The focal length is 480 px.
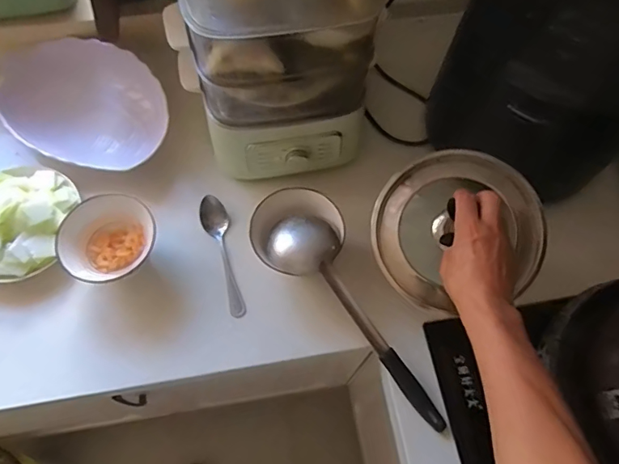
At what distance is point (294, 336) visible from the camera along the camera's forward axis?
627mm

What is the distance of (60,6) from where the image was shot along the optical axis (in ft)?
2.385

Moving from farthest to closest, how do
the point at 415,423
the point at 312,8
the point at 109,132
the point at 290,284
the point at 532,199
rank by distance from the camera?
the point at 415,423, the point at 109,132, the point at 290,284, the point at 532,199, the point at 312,8

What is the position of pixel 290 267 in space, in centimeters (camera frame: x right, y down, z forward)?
(-2.4, 4.6, 61.0)

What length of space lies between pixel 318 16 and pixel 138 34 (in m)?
0.367

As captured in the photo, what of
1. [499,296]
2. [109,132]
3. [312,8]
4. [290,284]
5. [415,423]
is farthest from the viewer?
[415,423]

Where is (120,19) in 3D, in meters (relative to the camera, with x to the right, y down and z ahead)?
(-0.286, -0.322, 0.722)

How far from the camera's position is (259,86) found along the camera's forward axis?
0.586m

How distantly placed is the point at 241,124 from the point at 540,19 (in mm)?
396

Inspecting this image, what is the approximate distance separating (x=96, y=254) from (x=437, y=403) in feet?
1.579

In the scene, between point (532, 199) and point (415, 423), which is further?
point (415, 423)

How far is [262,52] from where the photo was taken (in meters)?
0.546

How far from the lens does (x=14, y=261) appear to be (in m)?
0.604

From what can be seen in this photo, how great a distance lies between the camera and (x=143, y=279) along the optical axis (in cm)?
64.3

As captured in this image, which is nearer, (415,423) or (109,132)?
(109,132)

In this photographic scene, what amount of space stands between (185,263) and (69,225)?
0.155m

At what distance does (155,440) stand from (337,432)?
1.766 feet

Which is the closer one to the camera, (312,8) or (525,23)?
(312,8)

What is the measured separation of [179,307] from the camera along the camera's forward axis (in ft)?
2.096

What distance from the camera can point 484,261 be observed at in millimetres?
462

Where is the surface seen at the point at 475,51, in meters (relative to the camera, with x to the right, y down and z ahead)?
(0.226, -0.247, 0.649)

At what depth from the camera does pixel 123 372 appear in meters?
0.603

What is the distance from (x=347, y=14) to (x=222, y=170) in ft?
0.960
